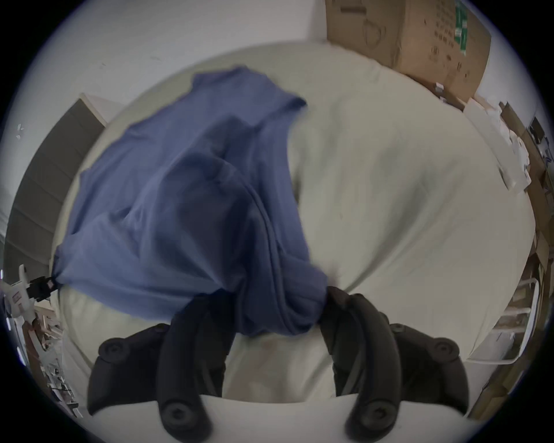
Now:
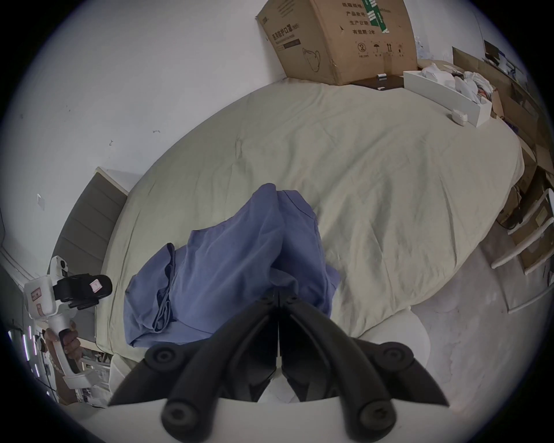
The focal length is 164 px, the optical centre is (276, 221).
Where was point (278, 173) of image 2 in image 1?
[312, 148]
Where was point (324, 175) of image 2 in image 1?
[393, 187]
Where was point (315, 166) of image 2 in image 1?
[380, 164]
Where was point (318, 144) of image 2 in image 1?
[381, 128]
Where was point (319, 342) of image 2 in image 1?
on the gripper
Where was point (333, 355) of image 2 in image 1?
on the gripper
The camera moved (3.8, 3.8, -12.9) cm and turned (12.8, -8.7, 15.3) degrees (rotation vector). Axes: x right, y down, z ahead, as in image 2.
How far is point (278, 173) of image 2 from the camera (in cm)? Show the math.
Match in image 1: (312, 148)
Lens distortion: too large to triangulate
Depth ≈ 27.8 cm
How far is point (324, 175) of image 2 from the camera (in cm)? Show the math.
Match in image 1: (393, 187)
Lens distortion: too large to triangulate
Depth ≈ 23.7 cm
